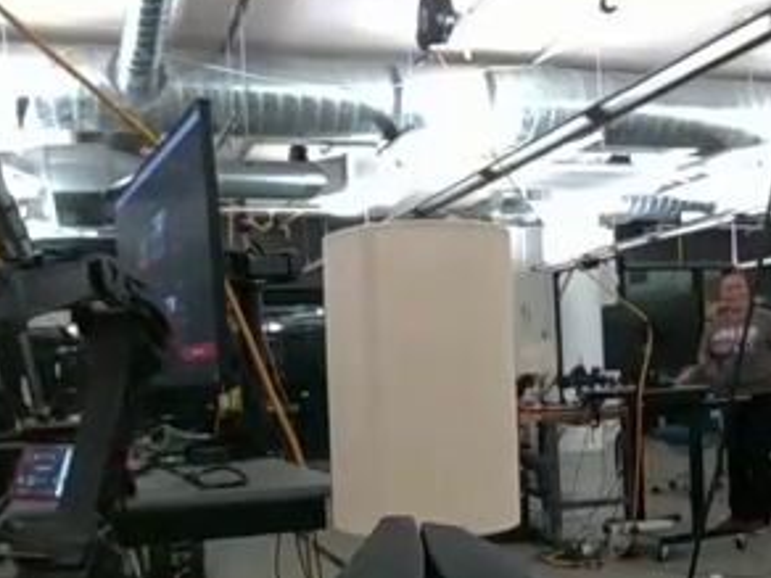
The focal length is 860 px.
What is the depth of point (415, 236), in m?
0.640
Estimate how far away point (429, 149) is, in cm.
455.8
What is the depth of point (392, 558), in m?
0.091
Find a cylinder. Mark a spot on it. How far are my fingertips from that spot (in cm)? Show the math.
Where the fingertips would meet: at (430, 546), depth ~ 10.9 cm
Cylinder: at (418, 289), depth ~ 64.3 cm
Forward = object depth - fingertip depth = 64.3 - 10.9 = 53.4 cm
Right of the fingertips ~ 4.3 cm
Down from the fingertips ~ -10.2 cm
Straight-line distance = sqrt(forward**2 + right**2 + down**2) = sqrt(53.4**2 + 4.3**2 + (-10.2)**2) = 54.5 cm
